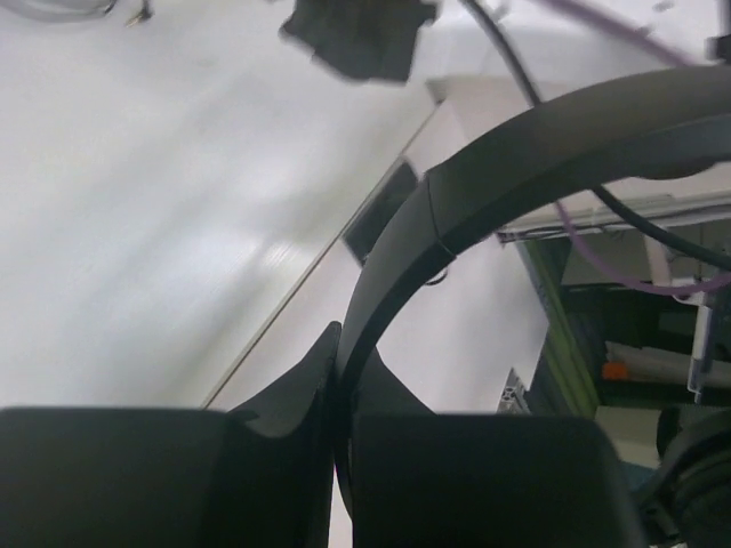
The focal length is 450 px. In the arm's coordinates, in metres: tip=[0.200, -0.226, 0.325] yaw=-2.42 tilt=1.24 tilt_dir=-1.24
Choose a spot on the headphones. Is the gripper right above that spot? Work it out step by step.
Headphones: at (653, 122)
Where the gripper would land: (75, 345)
Gap right in the image ≈ -0.037 m (as if seen from straight overhead; perspective puts the point's pixel right of the landing spot)
Gap up in the image ≈ 0.022 m
Image right, in the arm's axes = (cos(yaw), sin(yaw)) = (cos(-2.42), sin(-2.42)) = (-0.751, -0.661)
Image up, in the arm's axes = (-sin(yaw), cos(yaw)) = (0.661, -0.751)
Move = gap right × image right + gap up × image up = -0.037 × (-0.751, -0.661) + 0.022 × (0.661, -0.751) = (0.042, 0.008) m
New position = tip + move = (0.200, -0.226) + (0.042, 0.008) = (0.242, -0.218) m
Distance to move = √(0.042² + 0.008²) = 0.043 m
Lined up (within 0.02 m)? 0.043 ≥ 0.02, so no
